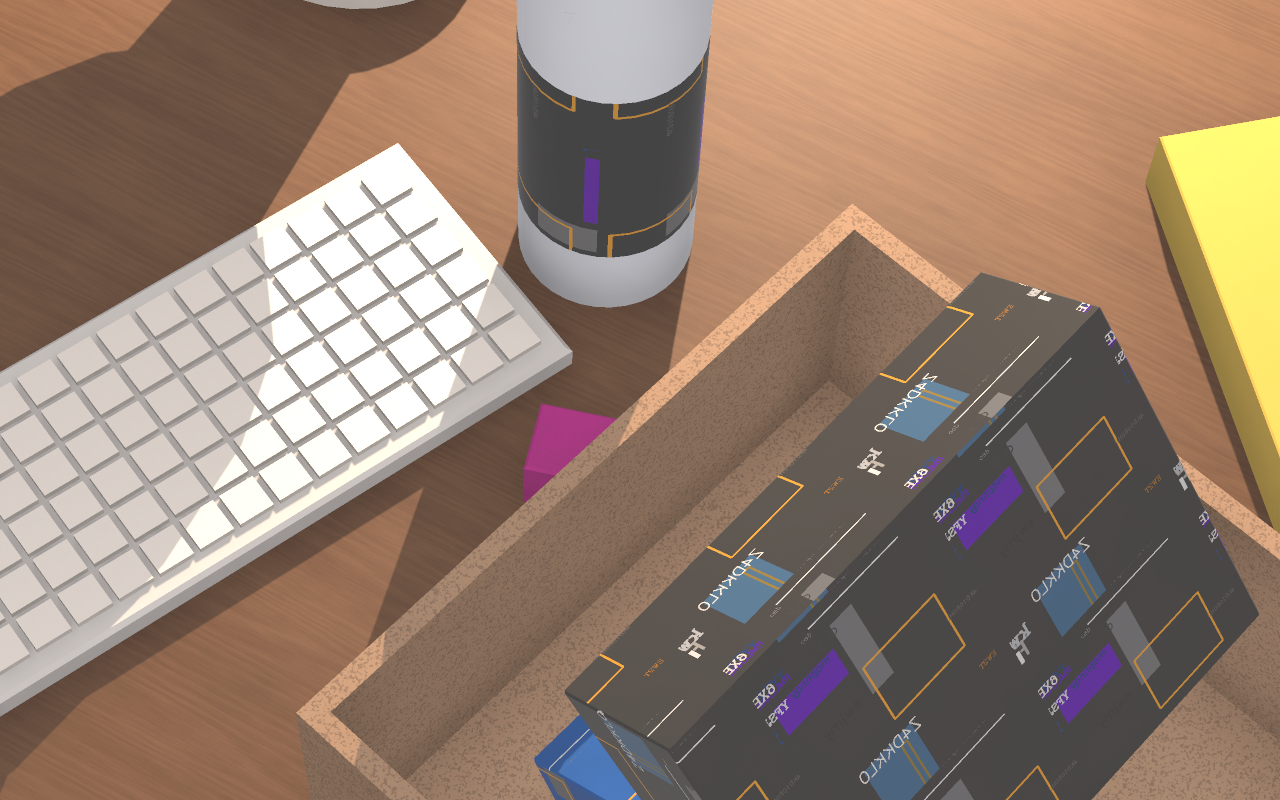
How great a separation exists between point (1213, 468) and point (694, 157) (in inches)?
10.01

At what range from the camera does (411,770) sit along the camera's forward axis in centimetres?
117.5

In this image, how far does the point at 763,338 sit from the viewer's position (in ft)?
3.843

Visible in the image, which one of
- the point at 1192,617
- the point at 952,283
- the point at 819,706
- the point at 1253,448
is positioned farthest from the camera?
the point at 1253,448

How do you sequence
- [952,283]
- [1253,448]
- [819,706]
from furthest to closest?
1. [1253,448]
2. [952,283]
3. [819,706]

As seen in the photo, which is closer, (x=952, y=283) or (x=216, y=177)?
(x=952, y=283)

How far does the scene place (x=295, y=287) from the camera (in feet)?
4.173

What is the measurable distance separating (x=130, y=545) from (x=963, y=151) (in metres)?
0.407

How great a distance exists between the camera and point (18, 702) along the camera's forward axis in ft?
3.896

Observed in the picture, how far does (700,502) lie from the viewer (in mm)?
1243

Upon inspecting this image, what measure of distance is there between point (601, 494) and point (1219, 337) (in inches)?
11.69

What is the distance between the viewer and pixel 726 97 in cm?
134.8

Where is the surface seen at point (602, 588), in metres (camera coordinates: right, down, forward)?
(-0.015, 0.076, 1.216)

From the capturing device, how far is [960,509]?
996mm

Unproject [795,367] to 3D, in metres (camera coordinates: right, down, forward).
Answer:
(0.063, -0.013, 1.227)

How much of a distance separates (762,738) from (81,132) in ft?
1.678

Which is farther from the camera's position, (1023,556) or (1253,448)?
(1253,448)

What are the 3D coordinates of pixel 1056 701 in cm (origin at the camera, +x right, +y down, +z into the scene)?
(14.4, 10.4, 104.3)

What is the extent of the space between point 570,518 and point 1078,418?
211 millimetres

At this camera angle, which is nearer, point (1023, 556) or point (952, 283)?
point (1023, 556)

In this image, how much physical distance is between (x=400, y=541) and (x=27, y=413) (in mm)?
163

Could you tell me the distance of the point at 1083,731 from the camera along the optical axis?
1054 mm

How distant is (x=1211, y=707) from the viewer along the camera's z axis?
1.204m
